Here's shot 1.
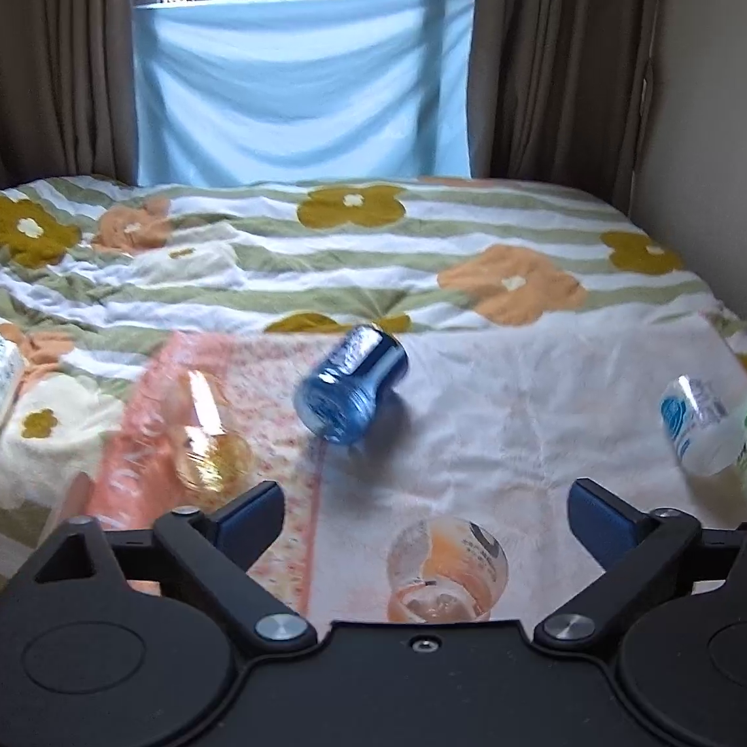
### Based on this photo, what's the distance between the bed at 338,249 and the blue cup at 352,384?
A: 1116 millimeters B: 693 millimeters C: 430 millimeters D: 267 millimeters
B: 693 millimeters

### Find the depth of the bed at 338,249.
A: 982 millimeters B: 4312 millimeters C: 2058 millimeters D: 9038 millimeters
A: 982 millimeters

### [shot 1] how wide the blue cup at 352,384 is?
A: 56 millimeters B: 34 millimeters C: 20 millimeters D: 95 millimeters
A: 56 millimeters

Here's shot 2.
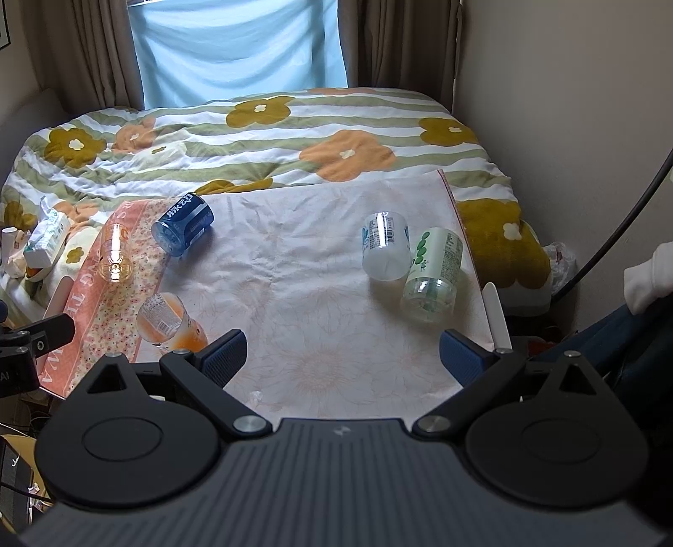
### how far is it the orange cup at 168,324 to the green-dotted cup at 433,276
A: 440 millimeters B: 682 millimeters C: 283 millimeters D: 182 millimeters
C: 283 millimeters

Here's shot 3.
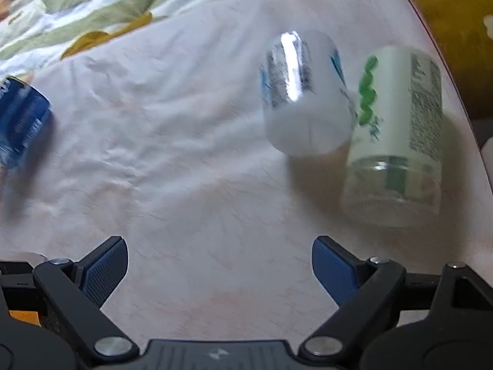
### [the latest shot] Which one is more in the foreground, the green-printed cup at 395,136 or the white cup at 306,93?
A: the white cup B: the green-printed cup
B: the green-printed cup

